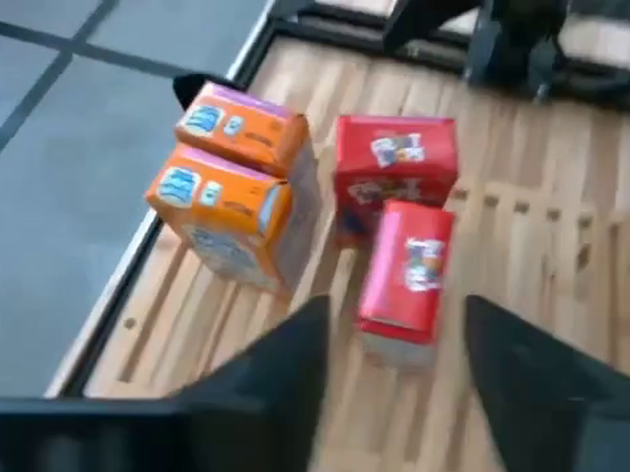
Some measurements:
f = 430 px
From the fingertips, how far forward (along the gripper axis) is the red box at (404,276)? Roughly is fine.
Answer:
95 millimeters.
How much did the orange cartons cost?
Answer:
Can't tell from the photo.
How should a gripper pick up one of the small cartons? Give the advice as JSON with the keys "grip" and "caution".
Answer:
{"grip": "hold it gently by two opposite sides", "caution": "avoid squeezing hard, as the carton could be crushed"}
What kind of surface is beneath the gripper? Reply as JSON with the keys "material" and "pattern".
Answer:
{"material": "wood", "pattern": "slats"}
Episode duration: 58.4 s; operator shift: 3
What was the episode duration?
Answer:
58.4 s
